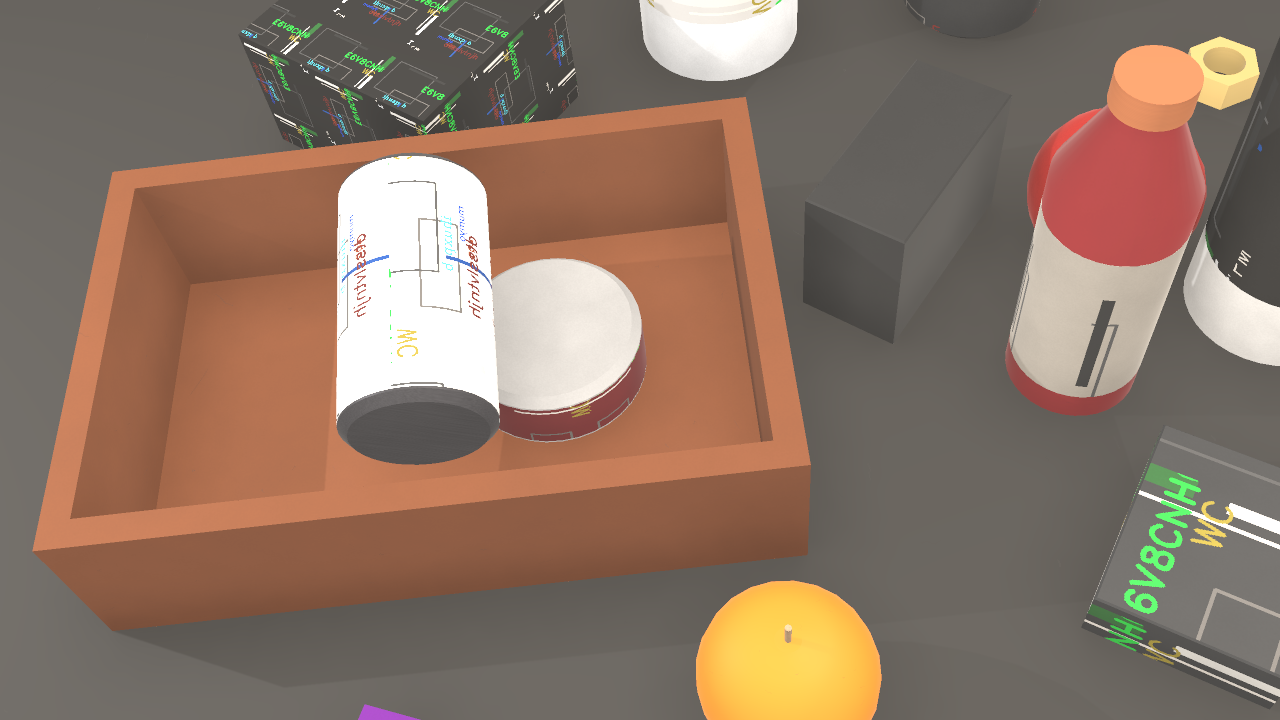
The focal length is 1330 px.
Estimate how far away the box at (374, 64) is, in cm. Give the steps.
True size ≈ 16.4 cm
Opposite edges: (257, 78), (569, 42)
Size in pixels = sqrt((569 - 257)^2 + (78 - 42)^2) = 314 px
Distance from the camera = focal length * true size / size in pixels = 1330 * 16.4 / 314 = 69.5 cm
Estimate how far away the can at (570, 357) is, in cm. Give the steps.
True size ≈ 8.5 cm
Opposite edges: (566, 259), (574, 438)
Size in pixels = sqrt((574 - 566)^2 + (438 - 259)^2) = 179 px
Distance from the camera = focal length * true size / size in pixels = 1330 * 8.5 / 179 = 63.2 cm
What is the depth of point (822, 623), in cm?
47.9
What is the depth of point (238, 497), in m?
0.60
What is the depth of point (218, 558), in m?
0.53
